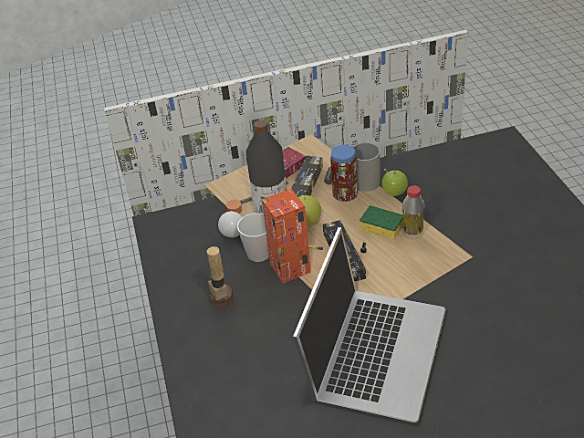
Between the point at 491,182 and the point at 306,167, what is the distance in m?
0.494

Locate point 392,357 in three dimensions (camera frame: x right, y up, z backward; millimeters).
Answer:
(214, -293, -1702)

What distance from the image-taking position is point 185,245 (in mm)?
2036

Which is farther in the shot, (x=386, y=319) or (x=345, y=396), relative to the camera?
(x=386, y=319)

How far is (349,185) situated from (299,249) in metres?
0.293

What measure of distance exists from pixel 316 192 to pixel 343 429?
0.739 metres

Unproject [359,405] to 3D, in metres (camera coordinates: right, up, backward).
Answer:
(0.135, -0.376, -1.618)

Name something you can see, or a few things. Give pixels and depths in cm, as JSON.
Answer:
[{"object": "jar", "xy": [344, 172], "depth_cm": 204.1}, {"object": "laptop", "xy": [366, 344], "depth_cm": 173.2}]

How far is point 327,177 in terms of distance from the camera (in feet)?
7.084

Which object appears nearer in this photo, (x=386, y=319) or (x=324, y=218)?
(x=386, y=319)

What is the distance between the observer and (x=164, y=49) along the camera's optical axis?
14.344ft

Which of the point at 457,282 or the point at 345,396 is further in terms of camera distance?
the point at 457,282

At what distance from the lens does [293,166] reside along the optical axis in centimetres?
220.4

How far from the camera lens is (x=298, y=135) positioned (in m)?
2.552

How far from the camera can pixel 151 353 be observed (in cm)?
277.7

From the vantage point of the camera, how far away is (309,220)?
6.596ft

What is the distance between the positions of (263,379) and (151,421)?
99.7 centimetres

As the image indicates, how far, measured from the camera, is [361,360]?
1702 mm
